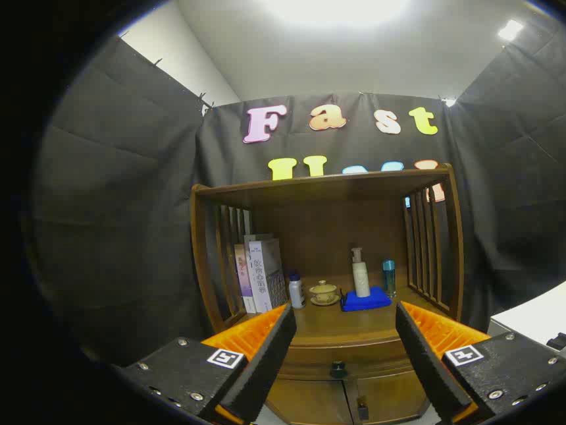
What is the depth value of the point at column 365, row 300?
52.4 centimetres.
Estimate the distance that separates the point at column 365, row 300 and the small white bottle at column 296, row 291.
19.8 centimetres.
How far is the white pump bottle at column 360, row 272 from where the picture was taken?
58.4 centimetres.
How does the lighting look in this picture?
Bright ceiling lights shine from above, while the edges of the picture are dark.
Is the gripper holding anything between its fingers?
No, it's empty.
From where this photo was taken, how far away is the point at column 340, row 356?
33.4 centimetres.
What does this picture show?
A wide-angle view from a gripper with black and orange fingers facing a wooden cabinet that holds books, bottles and a small lidded pot, with colorful letters on the dark backdrop behind it.
